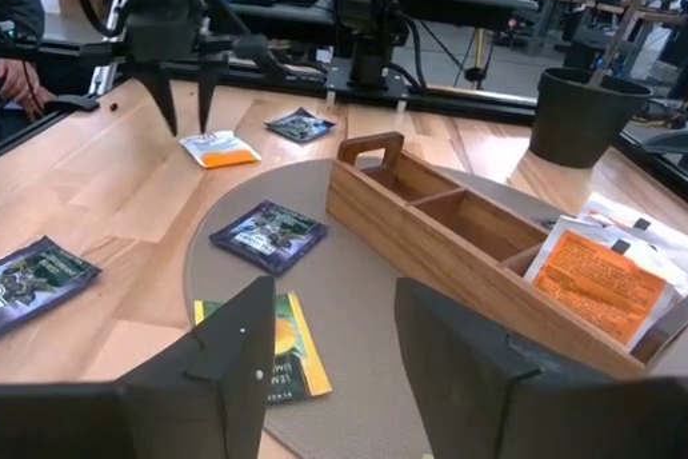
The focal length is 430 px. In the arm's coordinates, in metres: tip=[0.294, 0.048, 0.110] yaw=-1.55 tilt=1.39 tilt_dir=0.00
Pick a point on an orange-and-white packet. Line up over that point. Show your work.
Orange-and-white packet: pixel (216, 150)
Spot straight below the gripper: below the image
Offset right in the image ~ -0.090 m
Offset up in the image ~ 0.355 m
Image right, in the arm's axes = (cos(yaw), sin(yaw)) = (cos(-1.55), sin(-1.55)) = (0.021, -1.000)
Image up, in the arm's axes = (-sin(yaw), cos(yaw)) = (1.000, 0.021)
Move = offset right * image right + offset up * image up = -0.090 * (0.021, -1.000) + 0.355 * (1.000, 0.021) = (0.353, 0.097) m
New position = tip + move = (0.294, 0.048) + (0.353, 0.097) = (0.647, 0.145) m
Length of the move = sqrt(0.353**2 + 0.097**2) = 0.366 m
Already lined up (within 0.02 m)? 0.366 >= 0.02, so no
